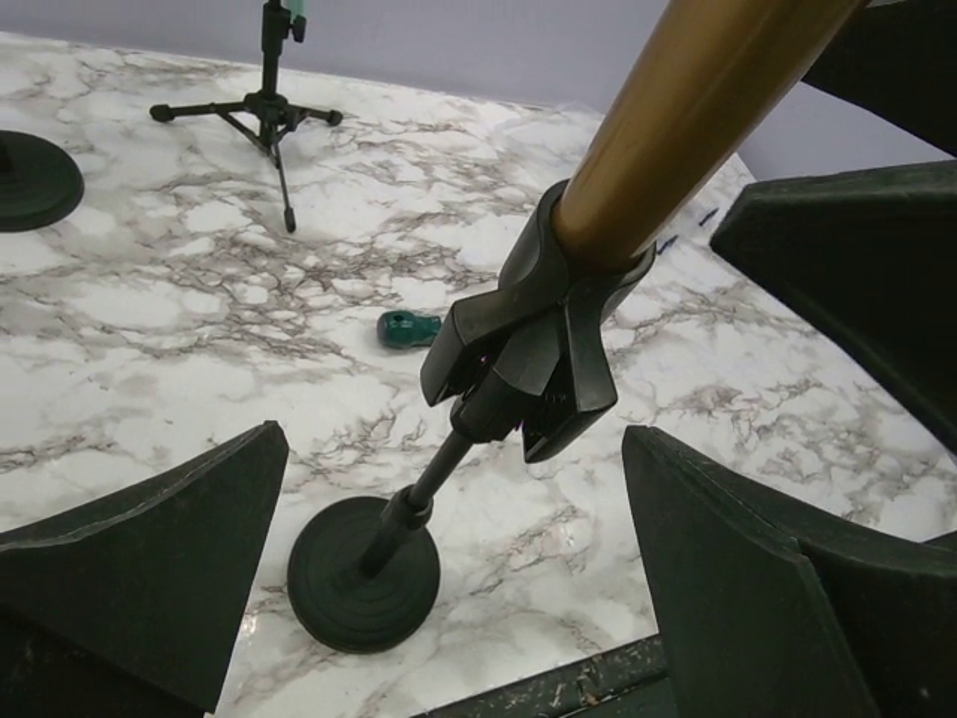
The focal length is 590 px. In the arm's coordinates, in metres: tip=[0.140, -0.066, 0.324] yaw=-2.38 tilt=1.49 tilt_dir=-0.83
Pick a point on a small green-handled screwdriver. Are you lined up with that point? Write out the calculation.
Small green-handled screwdriver: at (404, 329)
Going straight down, the gripper lands at: (317, 648)
Error right in the picture ≈ 0.031 m
Error up in the picture ≈ 0.257 m
Picture right, in the arm's axes = (cos(yaw), sin(yaw)) = (cos(-2.38), sin(-2.38)) = (-0.724, -0.690)
Picture up, in the arm's axes = (-sin(yaw), cos(yaw)) = (0.690, -0.724)
Move = error right · picture right + error up · picture up = 0.031 · (-0.724, -0.690) + 0.257 · (0.690, -0.724) = (0.155, -0.207) m
Target = tip + move = (0.140, -0.066) + (0.155, -0.207) = (0.295, -0.273) m
Length of the move = √(0.155² + (-0.207)²) = 0.259 m
Lined up (within 0.02 m)? 0.259 ≥ 0.02, so no
